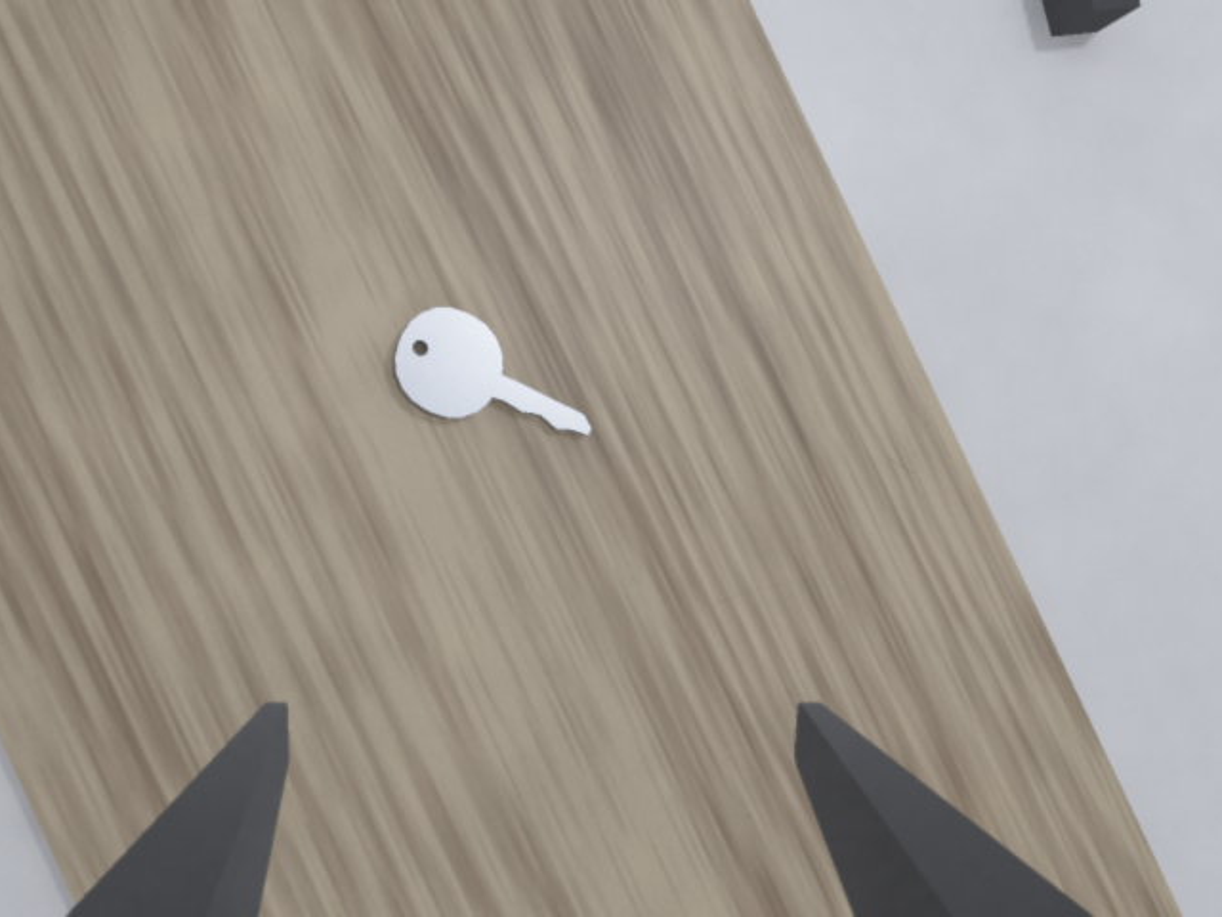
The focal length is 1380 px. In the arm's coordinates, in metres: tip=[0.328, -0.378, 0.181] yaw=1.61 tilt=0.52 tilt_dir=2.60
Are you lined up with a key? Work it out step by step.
Key: pixel (466, 373)
Where the gripper would land: (322, 705)
Gap right in the picture: about 0.033 m
Gap up in the picture: about 0.078 m
Picture right, in the arm's axes = (cos(yaw), sin(yaw)) = (cos(1.61), sin(1.61)) = (-0.039, 0.999)
Picture up, in the arm's axes = (-sin(yaw), cos(yaw)) = (-0.999, -0.039)
Move = gap right * picture right + gap up * picture up = 0.033 * (-0.039, 0.999) + 0.078 * (-0.999, -0.039) = (-0.079, 0.030) m
Goal = tip + move = (0.328, -0.378) + (-0.079, 0.030) = (0.249, -0.348) m
Length of the move = sqrt((-0.079)^2 + 0.030^2) = 0.085 m
Lined up (within 0.02 m)? 0.085 >= 0.02, so no
